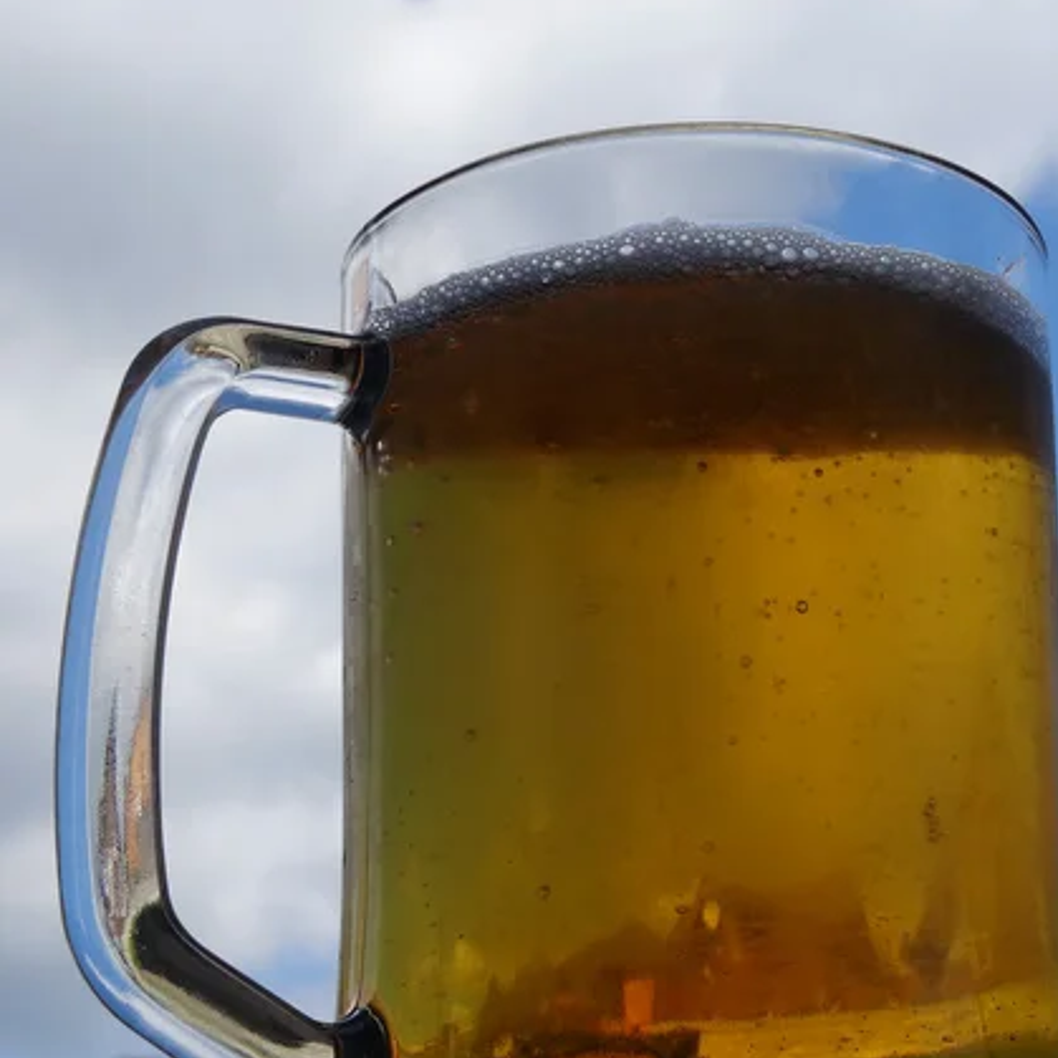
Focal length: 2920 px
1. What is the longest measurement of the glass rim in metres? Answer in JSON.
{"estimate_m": 0.087}
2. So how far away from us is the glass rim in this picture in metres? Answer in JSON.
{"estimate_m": 0.379}
